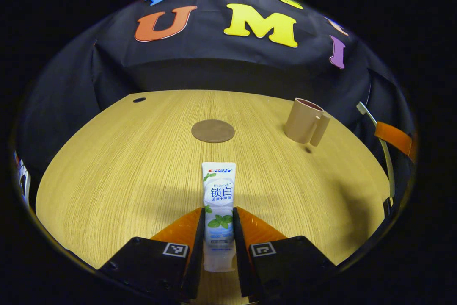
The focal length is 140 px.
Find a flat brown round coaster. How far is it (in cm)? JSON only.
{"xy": [213, 131], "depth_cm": 29.0}
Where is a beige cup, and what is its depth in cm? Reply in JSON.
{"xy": [305, 120], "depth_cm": 24.4}
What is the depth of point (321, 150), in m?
0.278
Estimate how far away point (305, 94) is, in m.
0.526
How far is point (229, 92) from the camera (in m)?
0.531
